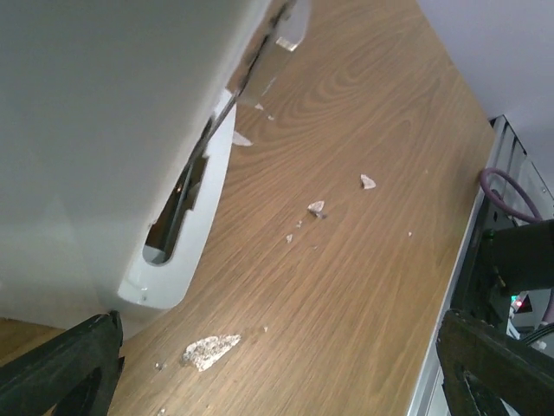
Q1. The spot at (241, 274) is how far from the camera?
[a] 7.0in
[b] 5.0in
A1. a

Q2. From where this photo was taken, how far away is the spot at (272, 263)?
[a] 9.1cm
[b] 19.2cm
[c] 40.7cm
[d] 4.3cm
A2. b

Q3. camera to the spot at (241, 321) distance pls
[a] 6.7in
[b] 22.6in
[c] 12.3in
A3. a

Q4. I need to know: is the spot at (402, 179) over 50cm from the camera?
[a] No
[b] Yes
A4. a

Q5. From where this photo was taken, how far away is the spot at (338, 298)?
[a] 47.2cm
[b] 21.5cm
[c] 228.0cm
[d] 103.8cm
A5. b

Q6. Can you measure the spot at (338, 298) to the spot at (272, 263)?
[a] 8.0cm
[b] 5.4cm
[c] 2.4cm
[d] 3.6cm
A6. b

